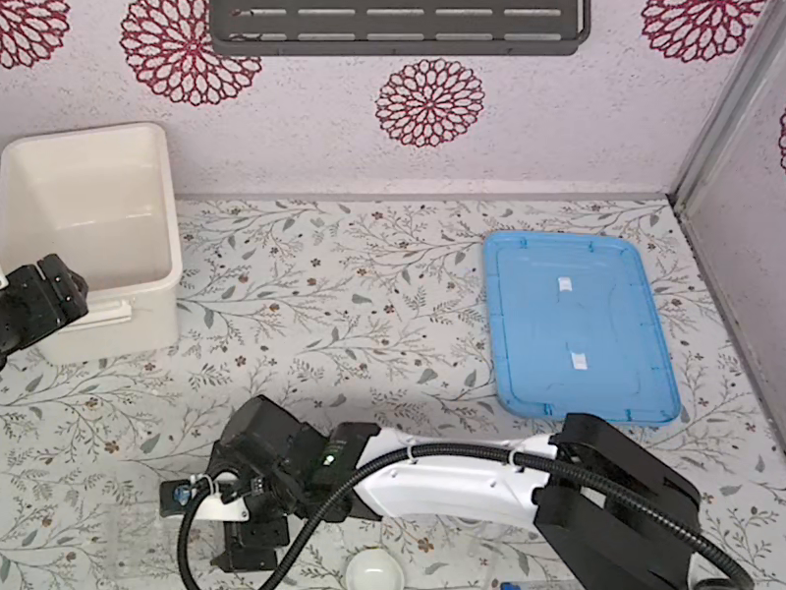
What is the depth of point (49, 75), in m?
1.093
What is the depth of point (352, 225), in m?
1.203
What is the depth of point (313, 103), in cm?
114.7
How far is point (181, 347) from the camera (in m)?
1.056
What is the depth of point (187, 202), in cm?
124.8
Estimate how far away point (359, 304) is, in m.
1.108
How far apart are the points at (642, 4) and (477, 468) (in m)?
0.778
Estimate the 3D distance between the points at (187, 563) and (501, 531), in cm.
40.5
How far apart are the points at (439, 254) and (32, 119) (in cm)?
68.0
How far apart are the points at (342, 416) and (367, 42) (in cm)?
49.3
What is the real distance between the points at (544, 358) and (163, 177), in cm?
59.8
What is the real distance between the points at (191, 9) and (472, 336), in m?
0.615
